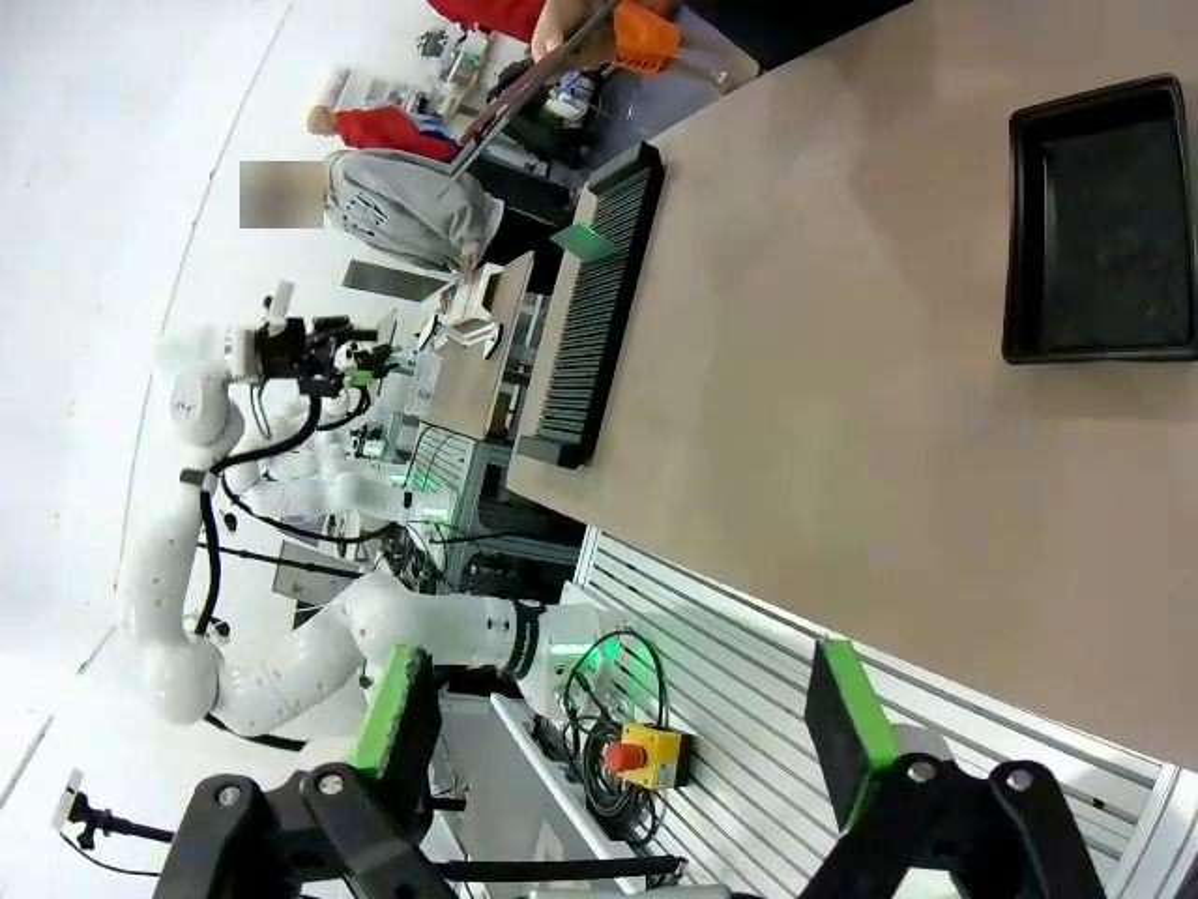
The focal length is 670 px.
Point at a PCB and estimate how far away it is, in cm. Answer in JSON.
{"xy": [584, 246], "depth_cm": 98.0}
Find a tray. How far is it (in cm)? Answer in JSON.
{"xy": [1021, 225], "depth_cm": 35.6}
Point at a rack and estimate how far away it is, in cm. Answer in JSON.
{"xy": [596, 345], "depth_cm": 92.3}
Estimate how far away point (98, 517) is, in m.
4.073
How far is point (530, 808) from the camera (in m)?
1.036
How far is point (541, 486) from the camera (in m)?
1.041
